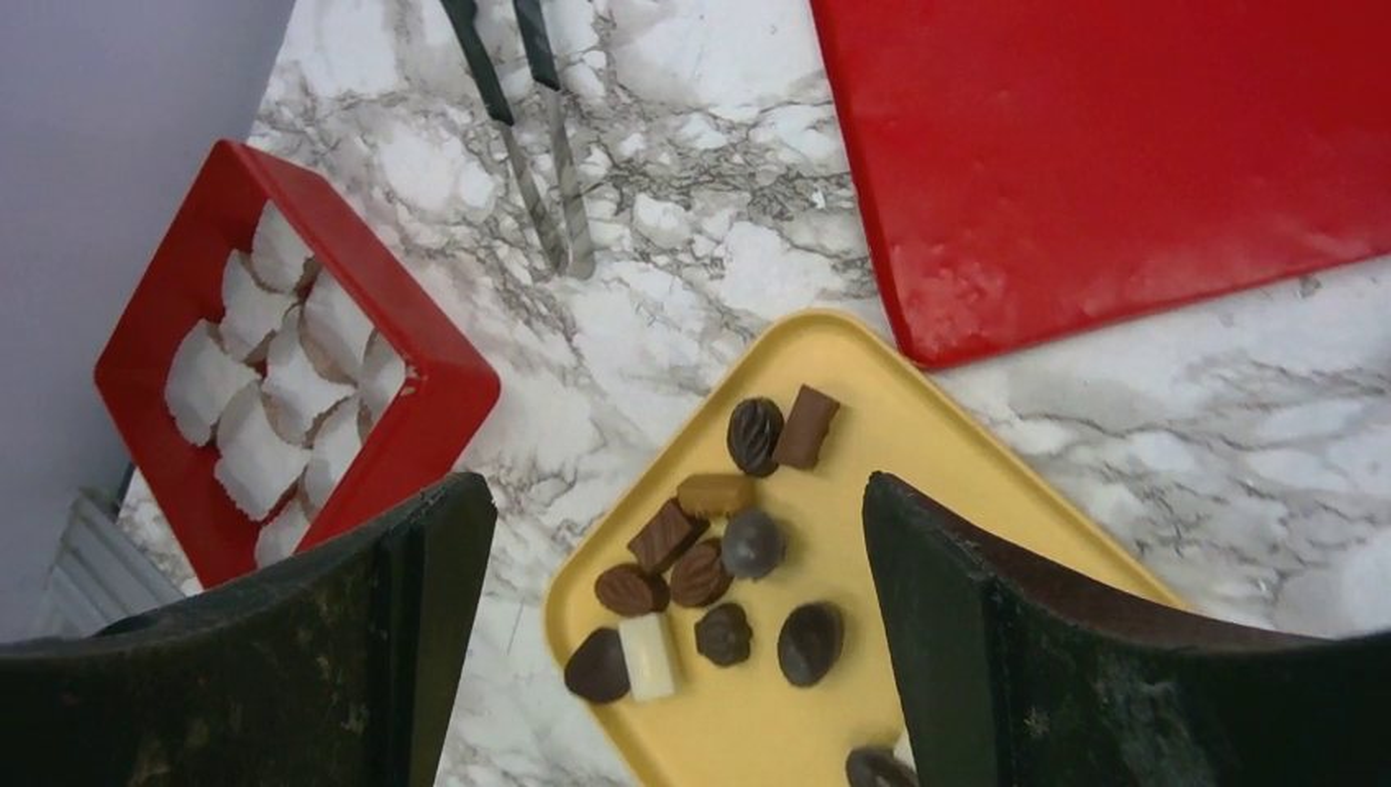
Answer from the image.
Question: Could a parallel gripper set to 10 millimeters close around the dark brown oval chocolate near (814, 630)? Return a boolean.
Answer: false

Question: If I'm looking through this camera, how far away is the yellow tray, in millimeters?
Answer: about 315 millimeters

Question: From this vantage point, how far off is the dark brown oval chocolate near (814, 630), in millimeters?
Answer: about 286 millimeters

